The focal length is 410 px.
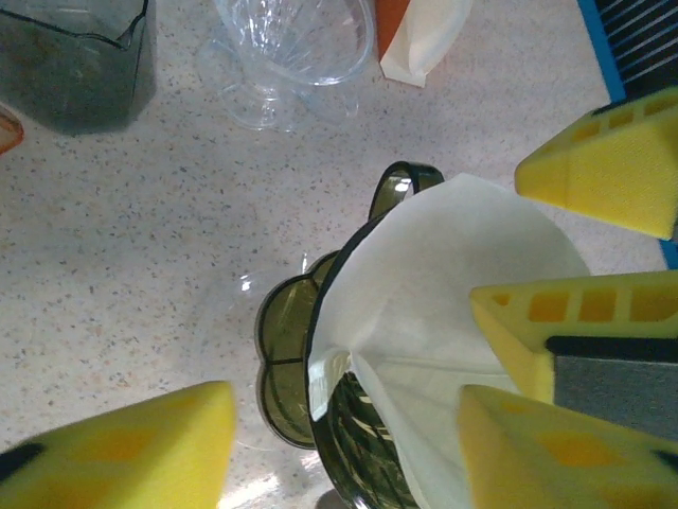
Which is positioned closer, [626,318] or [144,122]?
[626,318]

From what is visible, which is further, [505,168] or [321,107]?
[505,168]

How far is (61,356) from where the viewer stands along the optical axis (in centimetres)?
23.3

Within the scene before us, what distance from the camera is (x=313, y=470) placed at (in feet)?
0.933

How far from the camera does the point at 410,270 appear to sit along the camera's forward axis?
126mm

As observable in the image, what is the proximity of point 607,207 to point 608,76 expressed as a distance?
21.72 inches

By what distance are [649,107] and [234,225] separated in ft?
0.783

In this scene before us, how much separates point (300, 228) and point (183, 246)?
0.086 metres

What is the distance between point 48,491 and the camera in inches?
2.25

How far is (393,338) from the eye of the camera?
0.133 m

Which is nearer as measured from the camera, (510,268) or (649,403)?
(649,403)

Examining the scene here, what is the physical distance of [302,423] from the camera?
17.3cm

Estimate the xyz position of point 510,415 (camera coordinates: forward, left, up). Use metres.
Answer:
(0.074, -0.031, -0.029)

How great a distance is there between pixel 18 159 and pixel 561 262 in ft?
0.952

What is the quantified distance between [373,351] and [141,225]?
0.199m

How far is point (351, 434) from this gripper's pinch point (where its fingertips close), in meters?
0.030

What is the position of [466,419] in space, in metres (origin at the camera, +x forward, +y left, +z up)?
(0.087, -0.027, -0.035)

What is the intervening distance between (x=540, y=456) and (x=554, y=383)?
0.152 ft

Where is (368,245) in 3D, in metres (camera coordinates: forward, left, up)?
(0.110, -0.008, 0.002)

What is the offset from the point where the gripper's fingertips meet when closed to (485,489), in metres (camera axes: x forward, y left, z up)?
(-0.016, -0.026, -0.010)

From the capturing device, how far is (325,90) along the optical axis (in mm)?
350

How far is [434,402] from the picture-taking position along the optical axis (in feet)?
0.441

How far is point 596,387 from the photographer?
0.094m

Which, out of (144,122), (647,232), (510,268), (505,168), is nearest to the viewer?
(510,268)

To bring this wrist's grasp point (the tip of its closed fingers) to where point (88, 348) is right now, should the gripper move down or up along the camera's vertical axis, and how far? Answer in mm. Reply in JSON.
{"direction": "down", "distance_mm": 21}

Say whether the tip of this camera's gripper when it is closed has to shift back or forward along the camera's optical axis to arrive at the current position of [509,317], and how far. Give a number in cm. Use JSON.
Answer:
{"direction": "forward", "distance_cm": 2.0}

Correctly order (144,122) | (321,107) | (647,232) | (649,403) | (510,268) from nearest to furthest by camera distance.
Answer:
1. (649,403)
2. (510,268)
3. (647,232)
4. (144,122)
5. (321,107)
